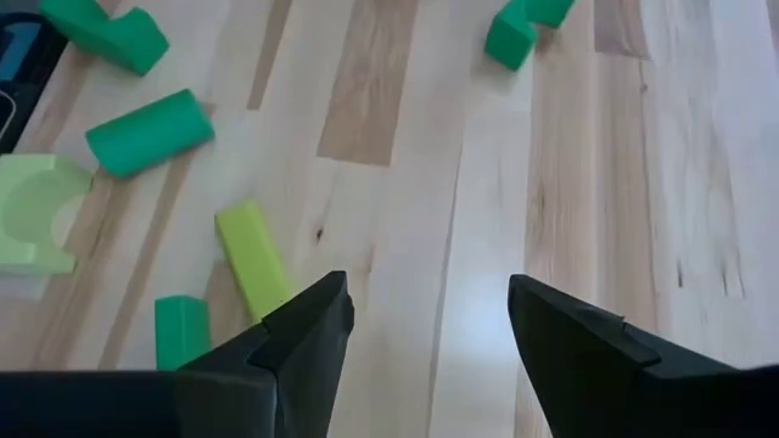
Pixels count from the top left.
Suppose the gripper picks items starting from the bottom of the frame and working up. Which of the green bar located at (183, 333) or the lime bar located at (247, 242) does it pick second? The lime bar
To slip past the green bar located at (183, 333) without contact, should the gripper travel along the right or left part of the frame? Right
